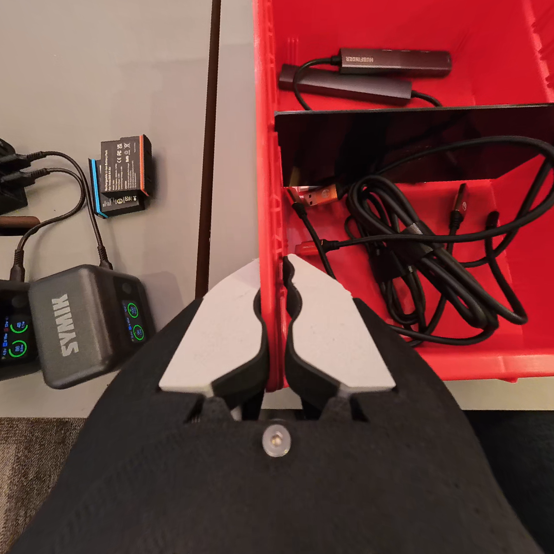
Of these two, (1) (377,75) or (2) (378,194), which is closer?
(2) (378,194)

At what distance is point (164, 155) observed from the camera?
0.234 metres

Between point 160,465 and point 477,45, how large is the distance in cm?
35.5

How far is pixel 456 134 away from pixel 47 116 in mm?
369

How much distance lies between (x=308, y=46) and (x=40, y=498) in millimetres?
1388

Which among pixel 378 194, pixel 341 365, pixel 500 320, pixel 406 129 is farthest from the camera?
pixel 500 320

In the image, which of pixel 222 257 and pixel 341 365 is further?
pixel 222 257

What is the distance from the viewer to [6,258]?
0.721ft

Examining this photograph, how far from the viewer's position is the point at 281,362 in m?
0.111

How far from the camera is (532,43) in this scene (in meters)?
0.170

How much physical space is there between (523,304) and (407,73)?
225 millimetres

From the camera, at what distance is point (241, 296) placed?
0.311ft

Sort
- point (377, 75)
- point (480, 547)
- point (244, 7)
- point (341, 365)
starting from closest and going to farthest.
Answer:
point (480, 547) → point (341, 365) → point (377, 75) → point (244, 7)

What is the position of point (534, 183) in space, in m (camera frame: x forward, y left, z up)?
(0.146, -0.160, 0.058)

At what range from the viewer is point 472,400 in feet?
0.595

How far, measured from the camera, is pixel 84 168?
233mm

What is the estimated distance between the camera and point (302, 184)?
0.192 m

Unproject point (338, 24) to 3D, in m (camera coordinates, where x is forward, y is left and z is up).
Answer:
(0.201, -0.053, 0.216)

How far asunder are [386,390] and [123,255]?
0.238 metres

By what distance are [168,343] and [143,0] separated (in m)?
0.394

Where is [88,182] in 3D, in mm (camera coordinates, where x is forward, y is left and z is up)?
(230, 185, 91)

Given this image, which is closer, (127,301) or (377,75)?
(127,301)

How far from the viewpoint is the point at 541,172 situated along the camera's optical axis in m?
0.142
